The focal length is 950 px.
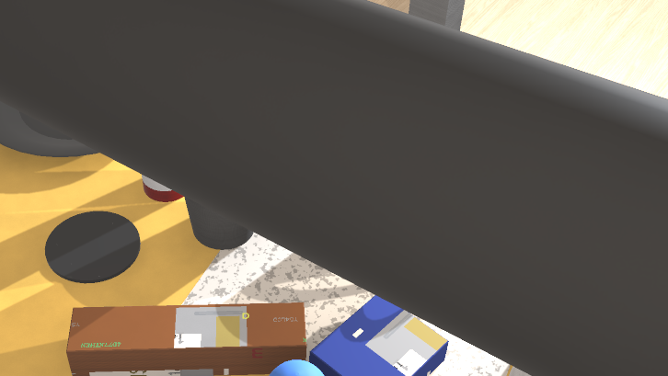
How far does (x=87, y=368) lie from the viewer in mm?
753

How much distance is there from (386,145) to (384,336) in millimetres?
562

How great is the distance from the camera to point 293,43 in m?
0.252

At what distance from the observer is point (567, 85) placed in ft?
0.749

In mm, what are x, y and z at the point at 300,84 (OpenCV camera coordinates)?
(-9, -27, 246)

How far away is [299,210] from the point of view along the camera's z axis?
0.817 ft

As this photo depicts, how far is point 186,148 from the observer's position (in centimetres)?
26.8

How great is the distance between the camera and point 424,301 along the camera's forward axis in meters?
0.237

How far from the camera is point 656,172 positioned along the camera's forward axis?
204mm

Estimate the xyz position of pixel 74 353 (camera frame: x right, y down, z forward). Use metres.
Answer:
(-0.203, 0.130, 0.738)

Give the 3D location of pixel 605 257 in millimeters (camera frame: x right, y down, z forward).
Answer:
(58, 15, 203)

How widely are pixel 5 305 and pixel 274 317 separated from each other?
0.787 ft

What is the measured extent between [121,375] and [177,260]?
13.3 cm

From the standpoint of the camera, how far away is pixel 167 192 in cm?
90.4

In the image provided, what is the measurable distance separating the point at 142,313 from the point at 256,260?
13.5 cm

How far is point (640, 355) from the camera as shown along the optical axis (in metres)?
0.201
